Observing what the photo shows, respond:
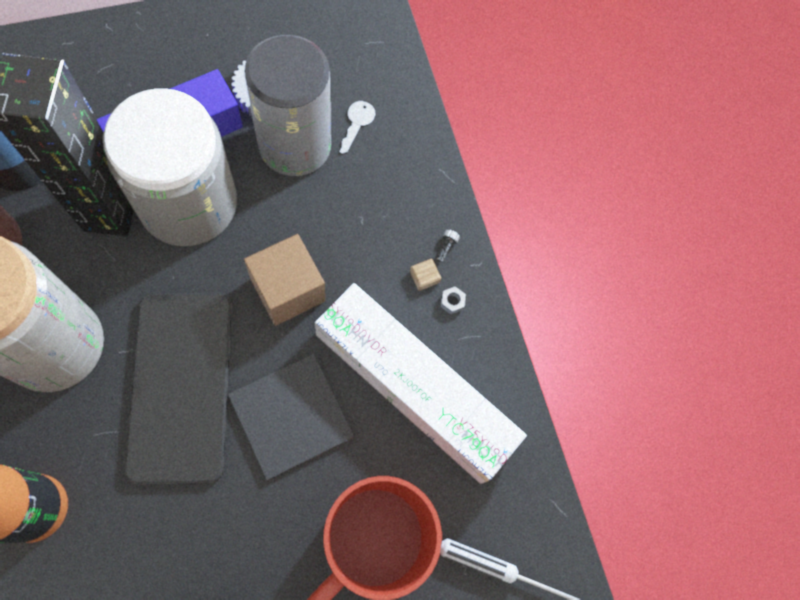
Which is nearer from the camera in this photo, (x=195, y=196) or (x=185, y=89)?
(x=195, y=196)

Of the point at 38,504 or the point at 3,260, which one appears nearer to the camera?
the point at 3,260

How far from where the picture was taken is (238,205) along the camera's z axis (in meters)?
0.671

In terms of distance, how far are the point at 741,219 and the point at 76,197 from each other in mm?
1356

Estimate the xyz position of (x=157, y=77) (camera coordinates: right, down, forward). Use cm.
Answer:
(-22.9, -21.0, 70.4)

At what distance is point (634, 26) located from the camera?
1667mm

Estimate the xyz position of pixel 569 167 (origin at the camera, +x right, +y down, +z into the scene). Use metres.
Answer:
(0.351, -0.274, 1.544)

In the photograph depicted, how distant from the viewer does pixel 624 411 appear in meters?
1.395

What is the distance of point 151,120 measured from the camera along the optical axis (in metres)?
0.556

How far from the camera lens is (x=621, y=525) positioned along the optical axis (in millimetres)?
1330

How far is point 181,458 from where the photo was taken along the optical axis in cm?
59.2

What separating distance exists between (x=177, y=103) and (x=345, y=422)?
11.10 inches

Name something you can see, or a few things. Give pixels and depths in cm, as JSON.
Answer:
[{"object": "key", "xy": [358, 121], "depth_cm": 70.3}, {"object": "nut", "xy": [456, 294], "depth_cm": 65.5}]

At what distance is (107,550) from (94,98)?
15.81 inches

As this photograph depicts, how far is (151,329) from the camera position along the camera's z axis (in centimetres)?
62.2

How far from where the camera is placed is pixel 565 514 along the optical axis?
2.004 ft

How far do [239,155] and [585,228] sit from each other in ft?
3.183

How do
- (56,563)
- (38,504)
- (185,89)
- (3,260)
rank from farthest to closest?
1. (185,89)
2. (56,563)
3. (38,504)
4. (3,260)
